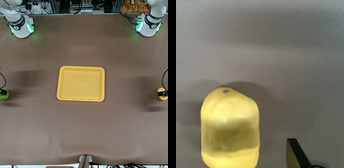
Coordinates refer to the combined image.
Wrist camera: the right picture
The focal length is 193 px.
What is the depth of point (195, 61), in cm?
18.6
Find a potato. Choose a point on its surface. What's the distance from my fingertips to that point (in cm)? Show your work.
Where the fingertips would meet: at (230, 151), depth ≈ 16.4 cm
Potato: at (230, 132), depth ≈ 15.5 cm
Ahead = object depth − fingertip depth = 15.5 − 16.4 = -0.9 cm
Right of the fingertips ≈ 0.1 cm
Down from the fingertips ≈ -1.9 cm
Straight-line distance = √(ahead² + right² + down²) = √((-0.9)² + 0.1² + (-1.9)²) = 2.1 cm
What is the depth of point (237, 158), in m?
0.16
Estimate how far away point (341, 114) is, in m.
0.20
